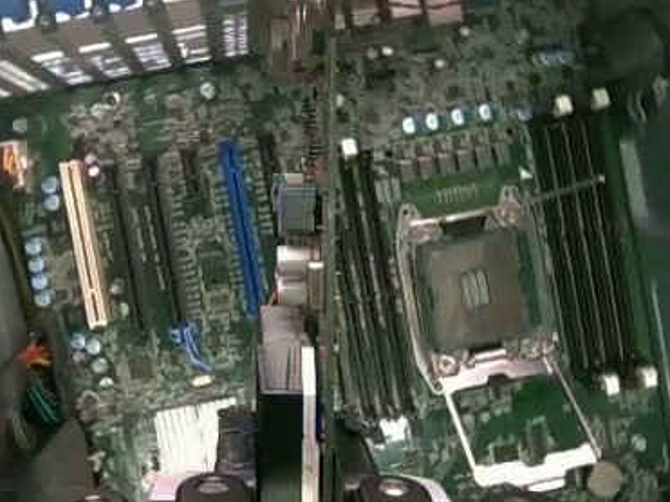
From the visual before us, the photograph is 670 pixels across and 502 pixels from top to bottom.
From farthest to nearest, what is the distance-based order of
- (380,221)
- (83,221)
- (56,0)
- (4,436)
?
(380,221)
(83,221)
(4,436)
(56,0)

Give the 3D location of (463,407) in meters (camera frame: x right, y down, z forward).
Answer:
(0.067, 0.083, 0.394)

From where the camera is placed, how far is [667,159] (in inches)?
14.27

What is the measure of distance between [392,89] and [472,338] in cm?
13.9

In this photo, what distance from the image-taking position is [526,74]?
0.39 meters

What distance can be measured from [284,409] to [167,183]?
0.26 meters

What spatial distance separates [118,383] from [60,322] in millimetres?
44

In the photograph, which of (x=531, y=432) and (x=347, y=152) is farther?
(x=531, y=432)

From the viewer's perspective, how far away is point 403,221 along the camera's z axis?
1.258 feet

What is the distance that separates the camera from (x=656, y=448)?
411 mm

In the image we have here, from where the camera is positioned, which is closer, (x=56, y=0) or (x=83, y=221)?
(x=56, y=0)

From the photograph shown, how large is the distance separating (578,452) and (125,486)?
8.97 inches

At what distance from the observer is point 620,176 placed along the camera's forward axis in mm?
398

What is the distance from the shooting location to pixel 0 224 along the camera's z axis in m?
0.35

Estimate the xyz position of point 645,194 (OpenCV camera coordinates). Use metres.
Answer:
(0.161, -0.030, 0.387)

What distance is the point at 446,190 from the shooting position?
1.266 feet

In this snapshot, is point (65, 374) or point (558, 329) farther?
point (558, 329)

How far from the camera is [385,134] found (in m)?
0.38

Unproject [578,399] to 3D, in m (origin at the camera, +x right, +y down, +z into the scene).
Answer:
(0.130, 0.080, 0.403)

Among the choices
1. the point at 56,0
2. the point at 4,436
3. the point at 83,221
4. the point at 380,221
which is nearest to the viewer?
the point at 56,0

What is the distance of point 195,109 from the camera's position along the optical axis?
0.37 metres

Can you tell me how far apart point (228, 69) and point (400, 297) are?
0.496ft

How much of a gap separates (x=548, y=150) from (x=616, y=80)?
0.163 ft
